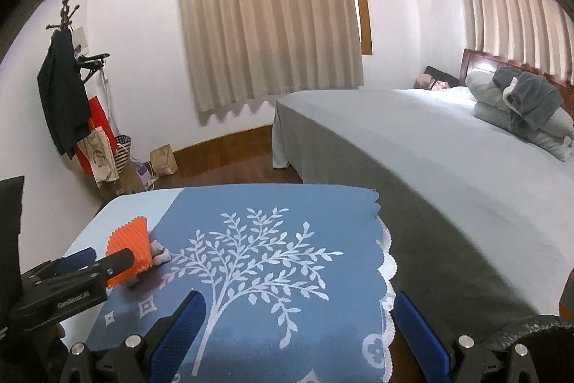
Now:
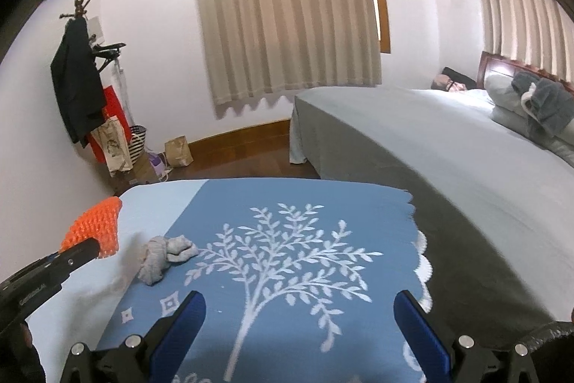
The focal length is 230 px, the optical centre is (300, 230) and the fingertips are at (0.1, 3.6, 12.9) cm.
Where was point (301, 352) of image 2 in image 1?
[261, 349]
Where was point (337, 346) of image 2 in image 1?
[294, 342]
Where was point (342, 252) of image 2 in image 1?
[304, 253]
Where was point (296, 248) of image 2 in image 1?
[261, 250]
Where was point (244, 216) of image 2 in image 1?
[215, 222]
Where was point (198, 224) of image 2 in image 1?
[174, 231]
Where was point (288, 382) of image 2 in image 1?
[249, 376]
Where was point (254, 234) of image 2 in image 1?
[223, 239]
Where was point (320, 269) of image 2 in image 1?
[282, 270]
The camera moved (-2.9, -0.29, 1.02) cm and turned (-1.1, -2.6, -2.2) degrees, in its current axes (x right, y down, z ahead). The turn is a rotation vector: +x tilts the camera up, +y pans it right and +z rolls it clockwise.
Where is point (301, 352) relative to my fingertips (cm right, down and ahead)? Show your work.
In image 1: (261, 349)
Lens distortion: too large to triangulate
Estimated depth ≈ 16.0 cm
Right of the camera ≈ 0.1 cm
Down from the camera ≈ 9.5 cm
Offset = (right, down, depth) − fingertips = (0.1, 9.5, 16.0) − (0.1, 3.6, 12.9) = (0.0, 5.9, 3.1) cm
Would closing now pinch that exact spot? no
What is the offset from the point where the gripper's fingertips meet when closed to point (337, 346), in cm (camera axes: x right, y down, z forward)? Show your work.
In image 1: (294, 342)
Lens distortion: too large to triangulate
Estimated depth ≈ 16.1 cm
Right of the camera ≈ 2.8 cm
Down from the camera ≈ 9.0 cm
Offset = (right, down, depth) − fingertips = (2.8, 9.0, 16.1) − (0.1, 3.6, 12.9) = (2.7, 5.4, 3.2) cm
Would closing now pinch that exact spot? no
